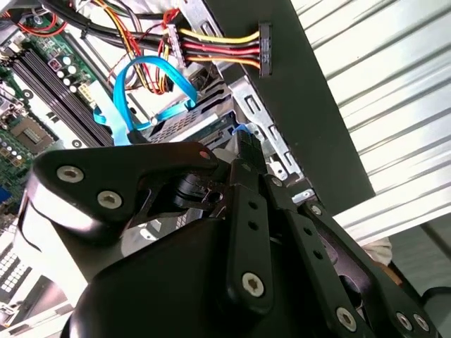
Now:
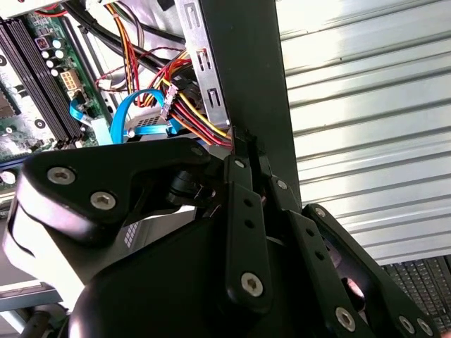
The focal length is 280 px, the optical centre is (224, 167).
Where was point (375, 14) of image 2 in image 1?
out of view
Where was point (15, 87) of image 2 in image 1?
[47, 115]
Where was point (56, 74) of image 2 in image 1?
[74, 90]
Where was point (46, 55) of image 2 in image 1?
[62, 75]
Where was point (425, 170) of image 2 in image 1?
out of view
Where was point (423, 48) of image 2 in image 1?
out of view
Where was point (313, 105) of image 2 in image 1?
[338, 38]
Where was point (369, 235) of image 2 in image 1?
[450, 169]
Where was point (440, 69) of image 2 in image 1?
out of view
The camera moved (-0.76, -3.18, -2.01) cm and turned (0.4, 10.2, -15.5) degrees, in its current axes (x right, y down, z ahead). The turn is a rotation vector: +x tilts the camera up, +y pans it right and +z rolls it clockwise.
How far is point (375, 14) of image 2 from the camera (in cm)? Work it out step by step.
In image 1: out of view, so can't triangulate
Depth ≈ 29.1 cm
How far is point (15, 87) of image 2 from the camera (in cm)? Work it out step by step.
In image 1: (47, 115)
Lens distortion: small
With the camera's turn undone = (47, 115) rotated by (-0.4, -10.2, 15.5) degrees = (-7, 51)
Parallax in y = 51 − 87 = -36 px
Pixels from centre = 51 − 167 = -116 px
Depth = (focal length × move down − pixels from centre × move ahead) ÷ parallax = (280 × (-3.18) − (-116) × (-2.01)) ÷ (-36) = (-890.4 − 233.16) ÷ (-36) = -1123.56 ÷ (-36) = 31.2 cm
